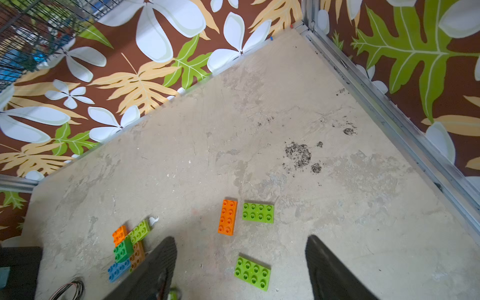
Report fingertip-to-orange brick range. 10.8 inches
